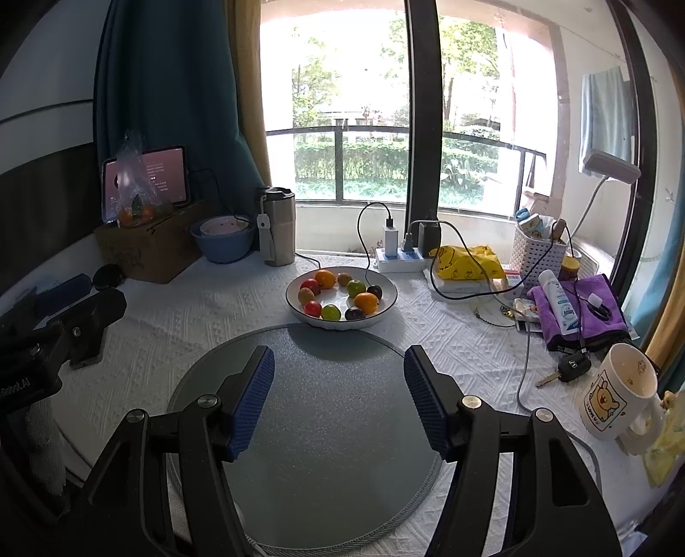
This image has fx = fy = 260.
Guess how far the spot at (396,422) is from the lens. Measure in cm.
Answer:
About 23.9 cm.
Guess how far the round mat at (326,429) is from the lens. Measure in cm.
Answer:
About 23.7 cm.
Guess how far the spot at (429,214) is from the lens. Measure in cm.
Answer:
About 59.4 cm.
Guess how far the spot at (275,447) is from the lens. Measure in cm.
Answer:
About 21.4 cm.
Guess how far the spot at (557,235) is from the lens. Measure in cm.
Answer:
About 38.3 cm.
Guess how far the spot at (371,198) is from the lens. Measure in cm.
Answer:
About 203.3 cm.
